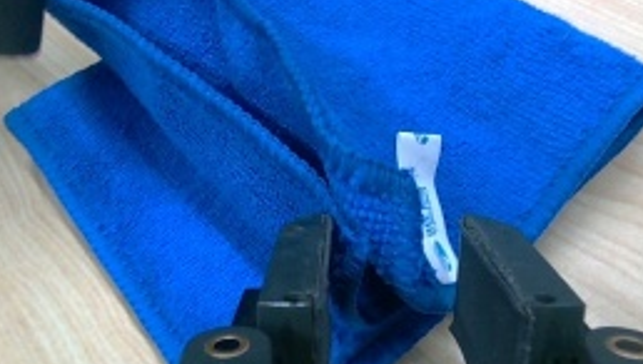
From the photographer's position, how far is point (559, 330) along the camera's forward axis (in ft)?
0.22

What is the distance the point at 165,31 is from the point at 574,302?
14.1 centimetres

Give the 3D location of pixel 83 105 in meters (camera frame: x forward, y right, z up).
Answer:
(0.184, -0.078, 0.025)

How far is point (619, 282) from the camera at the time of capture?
13.3 centimetres

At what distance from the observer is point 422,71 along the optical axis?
0.17 metres

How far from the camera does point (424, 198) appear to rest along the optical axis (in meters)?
0.14

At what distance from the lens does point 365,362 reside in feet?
0.41

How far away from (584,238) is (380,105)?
69 mm

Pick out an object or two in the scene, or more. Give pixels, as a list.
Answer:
- little white tag (424, 208)

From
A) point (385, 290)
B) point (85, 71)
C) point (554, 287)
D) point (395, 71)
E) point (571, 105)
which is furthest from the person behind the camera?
point (85, 71)

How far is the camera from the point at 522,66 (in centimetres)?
15.5

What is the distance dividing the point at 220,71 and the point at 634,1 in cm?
14.9

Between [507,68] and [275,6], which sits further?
[275,6]

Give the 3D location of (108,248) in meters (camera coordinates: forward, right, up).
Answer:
(0.157, -0.061, -0.019)

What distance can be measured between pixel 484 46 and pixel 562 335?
114 mm

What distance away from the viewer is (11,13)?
0.15 meters

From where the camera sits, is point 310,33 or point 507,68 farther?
point 310,33

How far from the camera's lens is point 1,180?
0.640 feet
